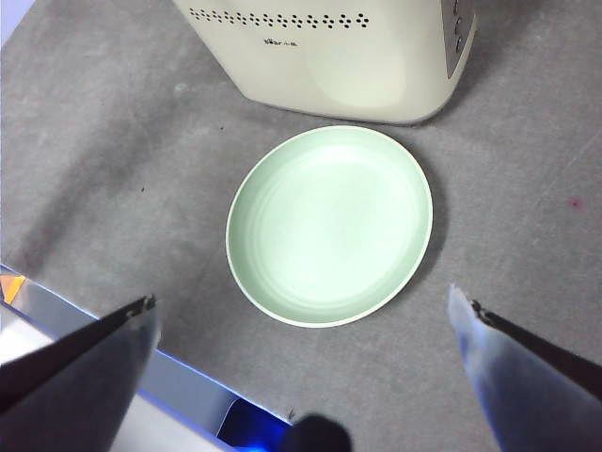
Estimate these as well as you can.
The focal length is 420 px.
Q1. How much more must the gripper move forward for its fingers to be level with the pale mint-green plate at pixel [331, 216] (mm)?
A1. 268

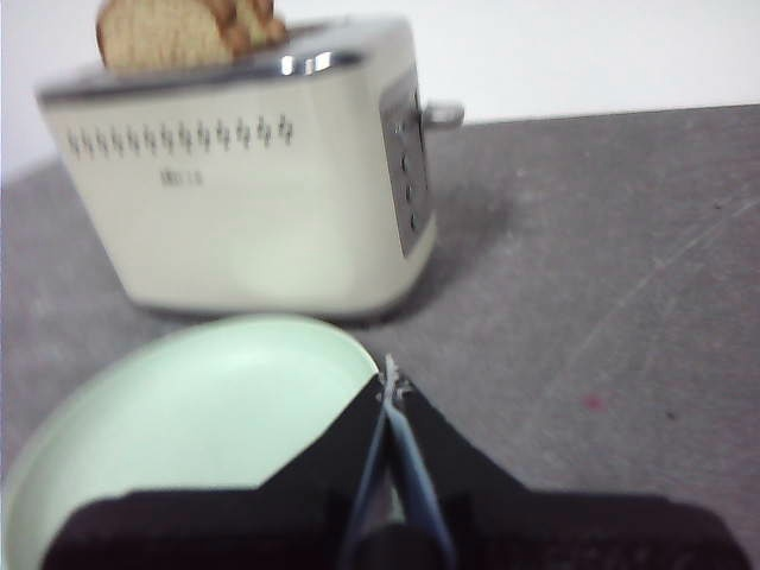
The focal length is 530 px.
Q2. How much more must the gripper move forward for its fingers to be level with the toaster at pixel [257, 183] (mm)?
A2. 205

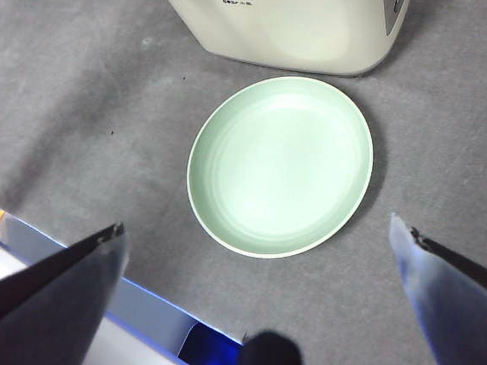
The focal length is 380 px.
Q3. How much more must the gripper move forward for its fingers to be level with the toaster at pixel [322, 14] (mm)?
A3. 239

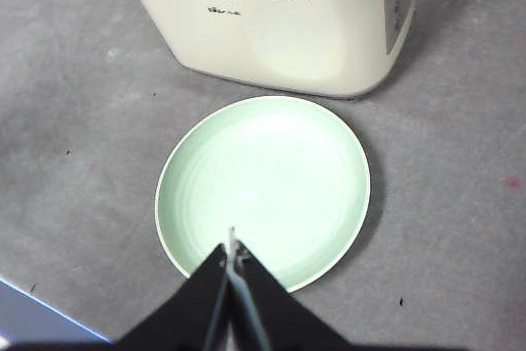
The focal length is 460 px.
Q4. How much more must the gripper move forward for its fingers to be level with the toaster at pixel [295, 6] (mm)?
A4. 254

